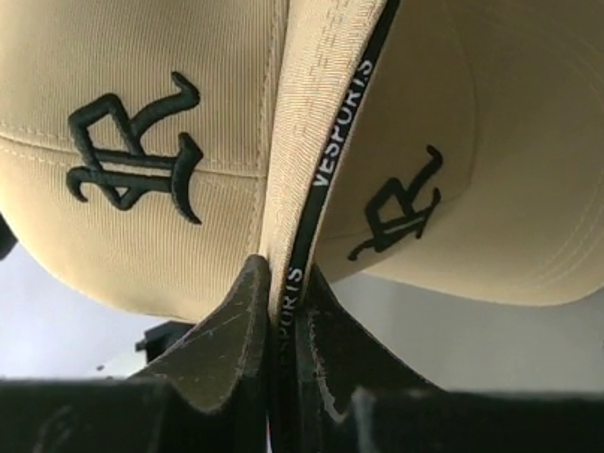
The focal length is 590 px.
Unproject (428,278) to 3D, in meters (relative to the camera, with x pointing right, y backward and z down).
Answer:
(0.052, -0.242, 0.021)

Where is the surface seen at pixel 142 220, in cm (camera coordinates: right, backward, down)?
(-4.5, -16.6, -0.2)

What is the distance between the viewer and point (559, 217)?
8.97 inches

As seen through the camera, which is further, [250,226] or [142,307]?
[142,307]

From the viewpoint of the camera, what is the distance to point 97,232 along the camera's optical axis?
17.0 centimetres

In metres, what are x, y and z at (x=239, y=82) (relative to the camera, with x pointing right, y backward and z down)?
(-0.016, -0.151, -0.038)

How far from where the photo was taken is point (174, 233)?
0.167 m

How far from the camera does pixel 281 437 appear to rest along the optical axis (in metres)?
0.111

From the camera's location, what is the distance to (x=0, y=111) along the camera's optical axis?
160 millimetres

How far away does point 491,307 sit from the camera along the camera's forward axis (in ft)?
1.092

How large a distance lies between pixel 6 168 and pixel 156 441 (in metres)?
0.155

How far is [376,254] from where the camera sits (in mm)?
205

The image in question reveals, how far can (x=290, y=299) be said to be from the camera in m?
0.108

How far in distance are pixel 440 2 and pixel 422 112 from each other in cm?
3.8

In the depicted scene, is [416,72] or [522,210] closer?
[416,72]

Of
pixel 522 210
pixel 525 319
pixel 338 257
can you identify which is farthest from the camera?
pixel 525 319

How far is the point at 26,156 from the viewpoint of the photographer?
6.38 inches

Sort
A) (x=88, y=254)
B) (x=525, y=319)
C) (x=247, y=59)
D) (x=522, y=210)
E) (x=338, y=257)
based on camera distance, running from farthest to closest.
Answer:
(x=525, y=319) > (x=522, y=210) > (x=338, y=257) > (x=88, y=254) > (x=247, y=59)

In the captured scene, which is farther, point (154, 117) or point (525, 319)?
point (525, 319)

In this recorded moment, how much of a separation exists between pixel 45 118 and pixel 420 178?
11.8 cm

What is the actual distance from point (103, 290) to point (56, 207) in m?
0.031

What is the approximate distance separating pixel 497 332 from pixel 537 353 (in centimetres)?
3.1
